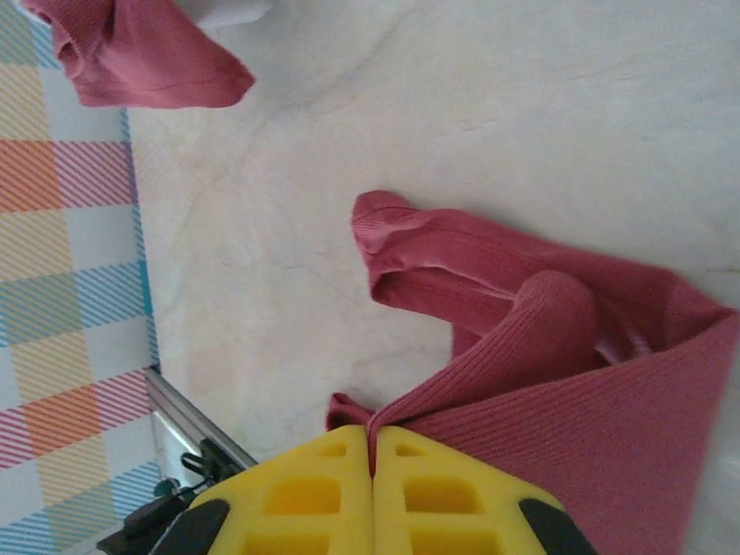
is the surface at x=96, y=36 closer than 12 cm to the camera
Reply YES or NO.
NO.
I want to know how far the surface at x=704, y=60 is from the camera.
15.7 cm from the camera.
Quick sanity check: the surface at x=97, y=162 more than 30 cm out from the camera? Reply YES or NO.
YES.
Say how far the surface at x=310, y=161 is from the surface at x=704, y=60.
That's roughly 23.0 cm.
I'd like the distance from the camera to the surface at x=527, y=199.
Close to 21.3 cm.
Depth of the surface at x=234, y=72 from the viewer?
26.7 cm, roughly.
